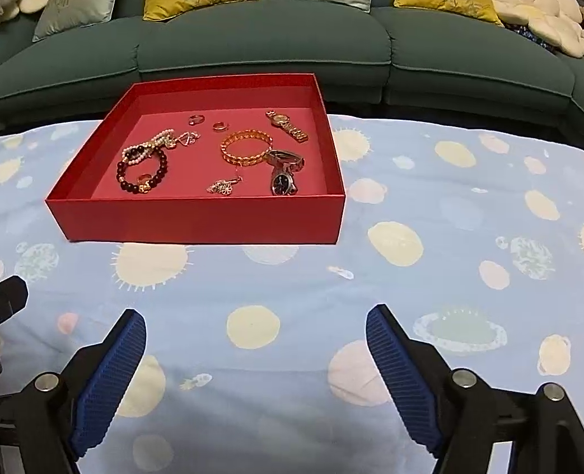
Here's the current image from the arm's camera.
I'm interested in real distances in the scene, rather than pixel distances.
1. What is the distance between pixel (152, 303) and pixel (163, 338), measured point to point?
31 mm
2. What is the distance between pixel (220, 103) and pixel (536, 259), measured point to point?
406 mm
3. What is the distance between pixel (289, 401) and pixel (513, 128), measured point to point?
1227 mm
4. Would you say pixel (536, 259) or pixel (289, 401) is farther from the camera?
Pixel (536, 259)
